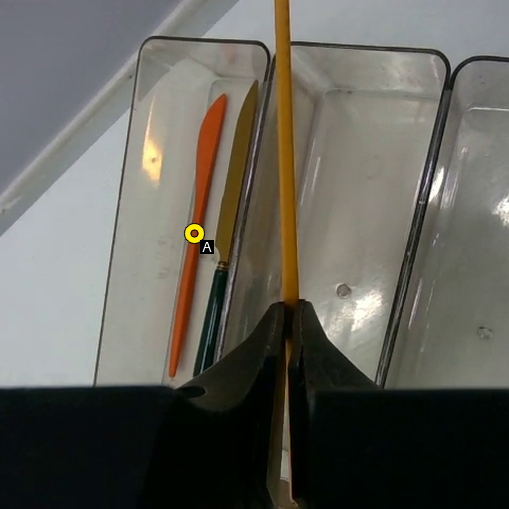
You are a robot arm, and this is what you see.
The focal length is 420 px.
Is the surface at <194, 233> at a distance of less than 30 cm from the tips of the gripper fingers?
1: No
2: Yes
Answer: 2
